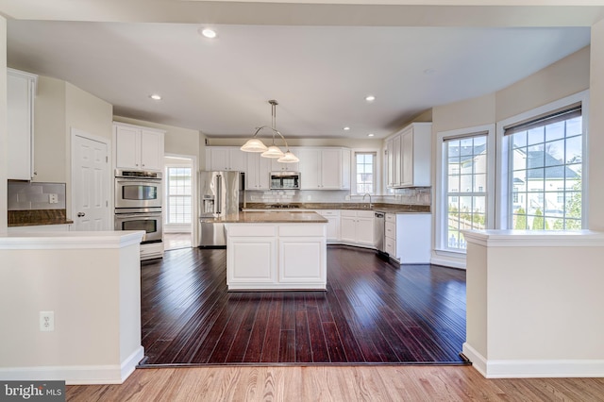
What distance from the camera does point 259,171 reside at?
242 inches

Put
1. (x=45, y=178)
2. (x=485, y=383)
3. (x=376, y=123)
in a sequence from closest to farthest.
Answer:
(x=485, y=383) → (x=45, y=178) → (x=376, y=123)

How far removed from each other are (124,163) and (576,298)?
5432mm

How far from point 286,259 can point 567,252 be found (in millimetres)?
2394

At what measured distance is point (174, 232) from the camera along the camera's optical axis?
26.8 feet

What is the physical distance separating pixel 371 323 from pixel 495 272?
111 centimetres

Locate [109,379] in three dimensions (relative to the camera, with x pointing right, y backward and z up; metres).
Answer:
(-1.18, -1.60, -1.09)

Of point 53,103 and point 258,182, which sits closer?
point 53,103

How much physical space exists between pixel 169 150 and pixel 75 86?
201cm

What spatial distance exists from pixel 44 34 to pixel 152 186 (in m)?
2.65

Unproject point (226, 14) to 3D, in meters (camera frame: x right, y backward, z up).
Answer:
(-0.48, -1.65, 1.18)

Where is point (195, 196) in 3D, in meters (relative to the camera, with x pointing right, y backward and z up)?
(-2.30, -5.67, 0.09)

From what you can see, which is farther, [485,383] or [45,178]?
[45,178]

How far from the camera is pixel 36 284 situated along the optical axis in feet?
5.22

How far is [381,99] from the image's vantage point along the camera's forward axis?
383cm

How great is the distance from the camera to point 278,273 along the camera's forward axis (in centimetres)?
312

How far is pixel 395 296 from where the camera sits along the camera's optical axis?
2.96 metres

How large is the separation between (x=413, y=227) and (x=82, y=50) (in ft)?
15.7

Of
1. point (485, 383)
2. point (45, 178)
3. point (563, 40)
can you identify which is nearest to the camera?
point (485, 383)

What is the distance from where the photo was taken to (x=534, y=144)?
318 centimetres

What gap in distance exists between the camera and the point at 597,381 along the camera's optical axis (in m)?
1.61

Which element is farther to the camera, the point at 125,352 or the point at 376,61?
the point at 376,61

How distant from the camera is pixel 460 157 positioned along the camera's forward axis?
13.5ft
